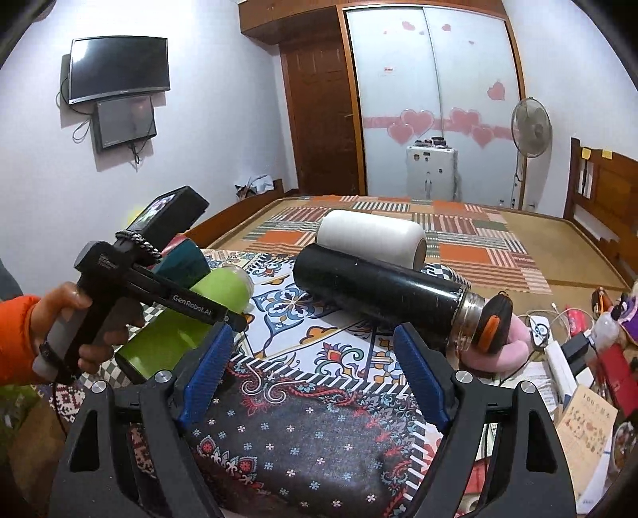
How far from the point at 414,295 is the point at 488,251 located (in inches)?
28.05

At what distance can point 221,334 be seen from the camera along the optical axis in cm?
10.1

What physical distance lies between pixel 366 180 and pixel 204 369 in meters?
2.199

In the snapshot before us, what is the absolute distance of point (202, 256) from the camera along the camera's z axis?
34.5 cm

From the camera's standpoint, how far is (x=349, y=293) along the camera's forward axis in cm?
24.1

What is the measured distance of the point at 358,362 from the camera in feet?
0.687

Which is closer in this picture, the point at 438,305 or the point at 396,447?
the point at 396,447

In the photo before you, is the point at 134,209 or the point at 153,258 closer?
the point at 153,258

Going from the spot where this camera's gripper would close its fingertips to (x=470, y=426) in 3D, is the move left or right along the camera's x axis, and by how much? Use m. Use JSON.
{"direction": "right", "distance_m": 0.044}

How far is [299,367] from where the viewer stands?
21.1 cm

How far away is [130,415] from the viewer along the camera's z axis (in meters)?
0.056

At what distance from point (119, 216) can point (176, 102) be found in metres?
0.870

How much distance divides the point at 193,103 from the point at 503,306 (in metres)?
2.023

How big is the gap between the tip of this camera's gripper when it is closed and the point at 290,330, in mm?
133

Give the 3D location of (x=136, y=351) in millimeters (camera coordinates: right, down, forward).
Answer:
(-129, 64, 140)

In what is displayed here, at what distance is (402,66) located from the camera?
1.411m

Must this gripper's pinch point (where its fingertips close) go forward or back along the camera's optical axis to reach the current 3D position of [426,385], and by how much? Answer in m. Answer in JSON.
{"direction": "back", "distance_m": 0.055}

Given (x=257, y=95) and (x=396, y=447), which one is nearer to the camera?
(x=396, y=447)

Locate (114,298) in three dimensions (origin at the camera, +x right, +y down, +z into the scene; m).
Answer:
(-0.129, 0.022, 0.122)

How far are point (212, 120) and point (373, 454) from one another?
2.104 metres

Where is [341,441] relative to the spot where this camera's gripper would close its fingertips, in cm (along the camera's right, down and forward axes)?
(2.0, 9.0, 1.3)

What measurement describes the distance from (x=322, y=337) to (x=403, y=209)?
100.6 cm

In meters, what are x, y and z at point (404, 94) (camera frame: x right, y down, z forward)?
(0.749, -1.379, 1.549)

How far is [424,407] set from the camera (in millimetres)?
72

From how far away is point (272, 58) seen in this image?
2.143 m

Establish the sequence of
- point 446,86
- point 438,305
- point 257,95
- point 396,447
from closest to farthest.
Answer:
point 396,447
point 438,305
point 446,86
point 257,95

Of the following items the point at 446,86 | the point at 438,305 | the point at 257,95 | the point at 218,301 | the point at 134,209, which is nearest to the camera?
the point at 438,305
